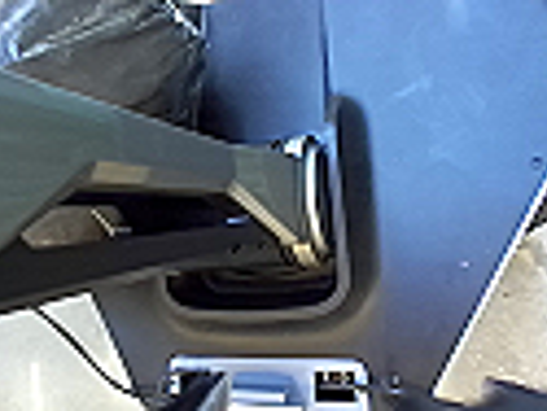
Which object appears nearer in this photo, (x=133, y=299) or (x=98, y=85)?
(x=98, y=85)

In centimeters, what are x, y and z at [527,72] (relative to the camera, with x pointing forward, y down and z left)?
(35.3, -12.5, -23.7)

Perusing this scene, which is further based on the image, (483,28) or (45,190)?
(483,28)

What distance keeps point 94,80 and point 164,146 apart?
169mm

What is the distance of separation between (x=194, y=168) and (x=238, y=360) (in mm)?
262

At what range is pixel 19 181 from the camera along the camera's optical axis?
129 mm

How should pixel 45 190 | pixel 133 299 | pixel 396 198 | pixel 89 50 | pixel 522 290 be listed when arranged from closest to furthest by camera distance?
pixel 45 190 → pixel 89 50 → pixel 396 198 → pixel 133 299 → pixel 522 290

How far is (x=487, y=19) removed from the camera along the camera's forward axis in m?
0.372

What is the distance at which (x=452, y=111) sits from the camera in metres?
0.371

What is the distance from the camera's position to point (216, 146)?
9.49 inches

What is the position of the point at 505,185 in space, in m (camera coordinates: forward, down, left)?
(0.342, -0.018, -0.209)

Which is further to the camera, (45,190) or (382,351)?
(382,351)

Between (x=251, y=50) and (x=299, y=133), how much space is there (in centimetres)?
13.2

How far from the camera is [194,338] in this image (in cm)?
43.3

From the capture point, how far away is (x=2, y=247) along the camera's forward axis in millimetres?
126

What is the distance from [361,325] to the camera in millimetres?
366

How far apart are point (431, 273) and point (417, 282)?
0.014 meters

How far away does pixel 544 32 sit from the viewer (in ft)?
1.142

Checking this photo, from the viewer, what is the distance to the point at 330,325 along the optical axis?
1.229 feet

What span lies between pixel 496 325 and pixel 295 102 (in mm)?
487

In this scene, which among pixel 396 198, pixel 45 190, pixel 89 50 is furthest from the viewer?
pixel 396 198

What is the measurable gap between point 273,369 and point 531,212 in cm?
27.1

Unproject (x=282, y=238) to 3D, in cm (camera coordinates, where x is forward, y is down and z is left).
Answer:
(29.7, 2.5, -0.7)
